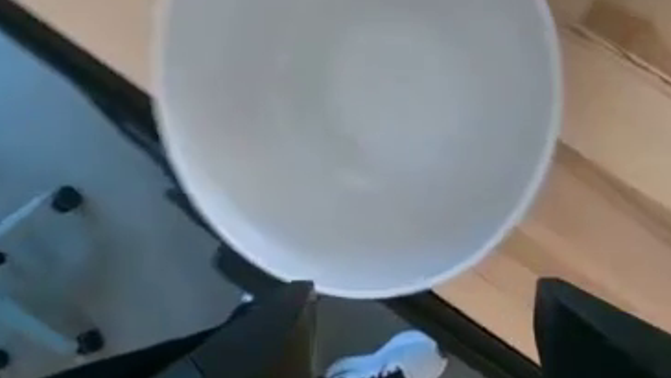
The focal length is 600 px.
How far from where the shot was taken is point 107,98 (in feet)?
1.15

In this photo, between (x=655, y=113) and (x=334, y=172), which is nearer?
(x=655, y=113)

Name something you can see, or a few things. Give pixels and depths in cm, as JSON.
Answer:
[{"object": "white bowl", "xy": [356, 82], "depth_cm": 28.4}]

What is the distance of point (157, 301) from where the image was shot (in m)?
1.55

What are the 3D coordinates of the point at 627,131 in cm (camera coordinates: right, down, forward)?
(12.2, -2.4, 24.3)

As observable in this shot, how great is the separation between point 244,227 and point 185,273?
4.284 ft

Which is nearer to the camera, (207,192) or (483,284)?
(207,192)

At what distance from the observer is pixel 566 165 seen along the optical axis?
25.6 centimetres

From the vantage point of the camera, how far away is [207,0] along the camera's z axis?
0.754ft

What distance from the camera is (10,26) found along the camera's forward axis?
14.37 inches

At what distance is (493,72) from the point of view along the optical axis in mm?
227

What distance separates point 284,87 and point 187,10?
0.203 ft

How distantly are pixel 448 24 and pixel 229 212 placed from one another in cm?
11.8

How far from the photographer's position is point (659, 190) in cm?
24.3

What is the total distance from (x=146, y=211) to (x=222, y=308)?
303 mm

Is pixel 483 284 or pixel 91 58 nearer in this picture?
pixel 483 284

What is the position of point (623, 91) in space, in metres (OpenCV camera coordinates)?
(0.119, -0.040, 0.240)

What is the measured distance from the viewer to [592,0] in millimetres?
237
